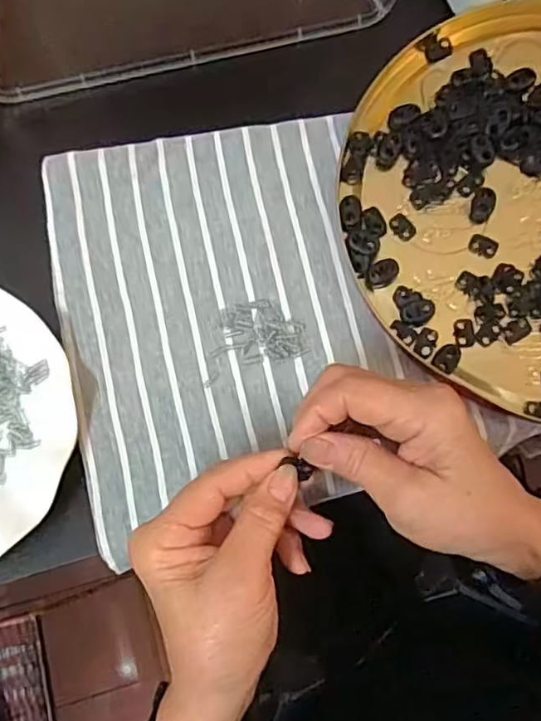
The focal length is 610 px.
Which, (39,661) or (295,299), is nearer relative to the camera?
(295,299)

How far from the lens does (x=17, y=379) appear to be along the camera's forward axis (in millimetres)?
376

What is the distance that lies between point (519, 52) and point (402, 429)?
31.8cm

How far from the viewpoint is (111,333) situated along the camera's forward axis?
39.1 cm

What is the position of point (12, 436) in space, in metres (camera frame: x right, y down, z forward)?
(-0.155, 0.048, 0.369)

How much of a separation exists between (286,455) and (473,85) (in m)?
0.30

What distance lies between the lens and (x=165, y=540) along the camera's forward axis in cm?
27.5

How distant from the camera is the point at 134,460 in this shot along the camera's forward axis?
1.211 ft

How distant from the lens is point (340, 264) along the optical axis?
0.41m

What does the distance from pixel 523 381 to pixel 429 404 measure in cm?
14.2

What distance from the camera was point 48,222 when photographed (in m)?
0.41

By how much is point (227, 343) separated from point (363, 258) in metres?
0.10

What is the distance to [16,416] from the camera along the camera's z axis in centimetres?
37.4

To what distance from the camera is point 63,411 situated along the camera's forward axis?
36.5 cm

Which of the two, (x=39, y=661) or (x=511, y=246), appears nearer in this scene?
(x=511, y=246)

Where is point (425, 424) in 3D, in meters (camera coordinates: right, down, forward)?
(0.069, 0.030, 0.267)

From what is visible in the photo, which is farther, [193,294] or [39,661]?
[39,661]

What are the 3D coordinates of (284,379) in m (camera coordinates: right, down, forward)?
(0.009, 0.014, 0.381)

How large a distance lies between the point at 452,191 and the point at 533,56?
0.391 feet

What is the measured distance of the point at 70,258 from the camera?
407mm

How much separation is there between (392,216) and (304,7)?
30.1cm
